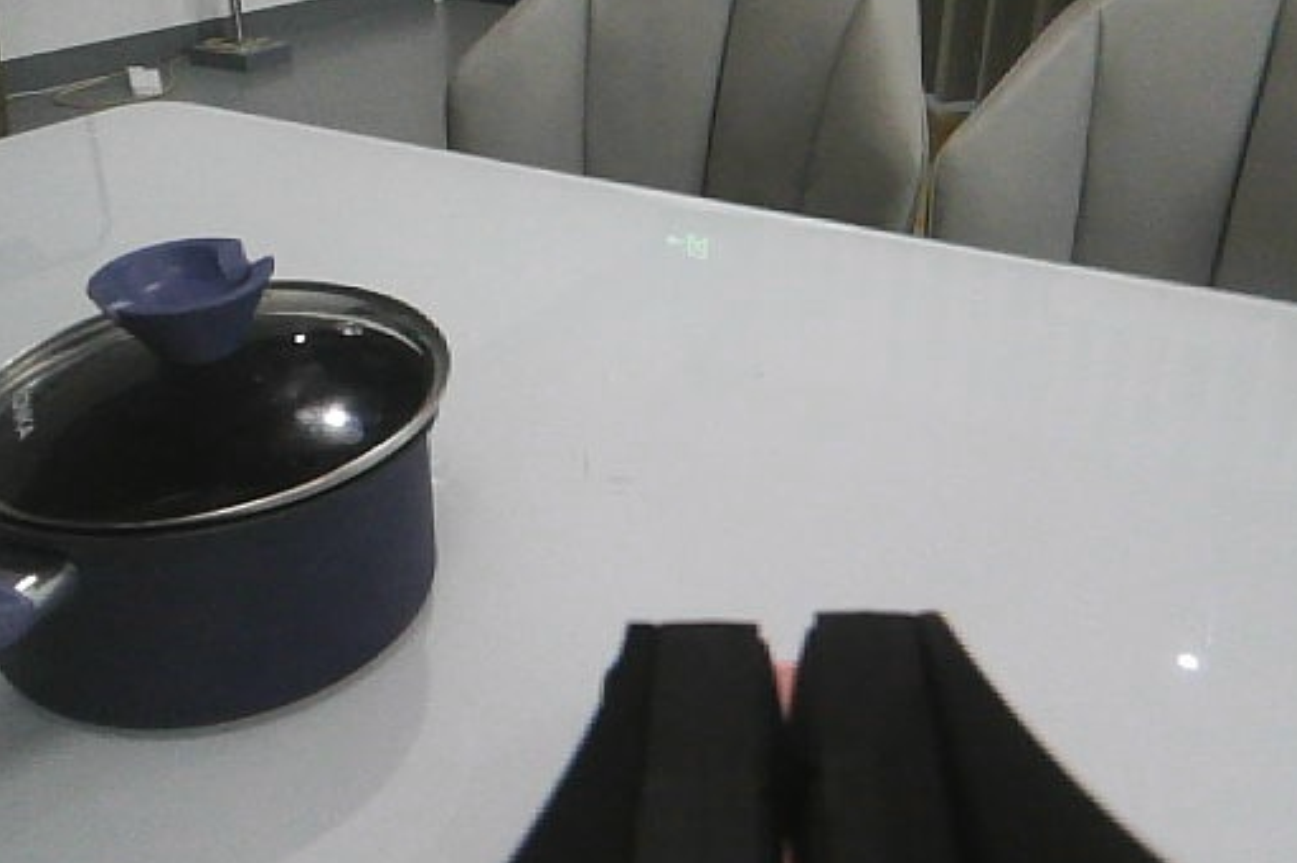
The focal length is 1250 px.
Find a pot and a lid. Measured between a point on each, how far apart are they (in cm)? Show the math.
Pot: pixel (107, 539), depth ≈ 38.8 cm
Lid: pixel (95, 432), depth ≈ 45.6 cm
Gap in the image plane ≈ 5.0 cm
Depth gap = 45.6 - 38.8 = 6.8 cm
Straight-line distance = √(gap in the image plane² + depth gap²) = √(5.0² + 6.8²) = 8.4 cm
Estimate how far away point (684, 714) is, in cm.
9.7
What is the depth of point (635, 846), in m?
0.082
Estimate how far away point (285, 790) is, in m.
0.413
